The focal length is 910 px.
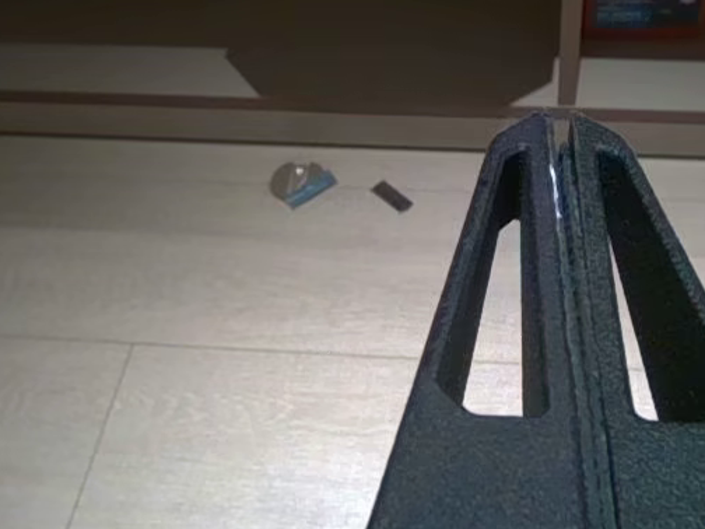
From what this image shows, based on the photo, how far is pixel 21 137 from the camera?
107.7 cm

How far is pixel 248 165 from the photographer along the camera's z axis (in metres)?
1.013

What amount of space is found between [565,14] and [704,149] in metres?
0.231

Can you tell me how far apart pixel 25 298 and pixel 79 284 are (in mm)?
52

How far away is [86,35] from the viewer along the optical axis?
1.056 meters

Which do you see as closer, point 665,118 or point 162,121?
point 665,118

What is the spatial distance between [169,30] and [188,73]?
78 mm

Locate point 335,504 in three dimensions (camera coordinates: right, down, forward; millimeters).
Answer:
(-11, 197, 780)

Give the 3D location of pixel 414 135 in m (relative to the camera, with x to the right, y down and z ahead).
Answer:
(0.069, -0.141, 0.973)

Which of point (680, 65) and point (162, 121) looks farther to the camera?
point (162, 121)

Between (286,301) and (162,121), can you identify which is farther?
(162,121)

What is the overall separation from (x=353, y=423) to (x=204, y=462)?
5.12 inches

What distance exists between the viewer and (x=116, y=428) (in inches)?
33.71

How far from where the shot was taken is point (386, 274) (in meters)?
0.907

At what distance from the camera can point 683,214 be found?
89.3 cm

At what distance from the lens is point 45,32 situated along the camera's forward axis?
106.8cm

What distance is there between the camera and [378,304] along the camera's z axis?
88.9 cm

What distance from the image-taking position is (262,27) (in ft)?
3.368

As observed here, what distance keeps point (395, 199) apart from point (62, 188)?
36.4cm

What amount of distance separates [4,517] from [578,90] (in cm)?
65.7

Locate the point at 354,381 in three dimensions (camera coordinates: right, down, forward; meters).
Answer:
(0.005, 0.104, 0.845)
